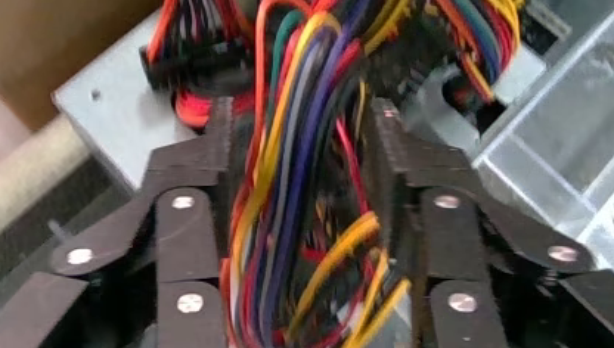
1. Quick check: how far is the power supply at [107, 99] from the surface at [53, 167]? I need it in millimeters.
105 mm
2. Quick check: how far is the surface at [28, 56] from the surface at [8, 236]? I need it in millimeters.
101 mm
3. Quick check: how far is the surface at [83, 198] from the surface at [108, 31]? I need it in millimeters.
104 mm
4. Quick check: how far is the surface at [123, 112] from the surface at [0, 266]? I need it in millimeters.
164 mm
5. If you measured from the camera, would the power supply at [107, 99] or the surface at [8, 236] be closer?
The power supply at [107, 99]
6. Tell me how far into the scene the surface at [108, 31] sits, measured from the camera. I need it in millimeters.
387 mm
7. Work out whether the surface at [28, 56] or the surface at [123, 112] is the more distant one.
The surface at [28, 56]
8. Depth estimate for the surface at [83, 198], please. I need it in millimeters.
388 mm
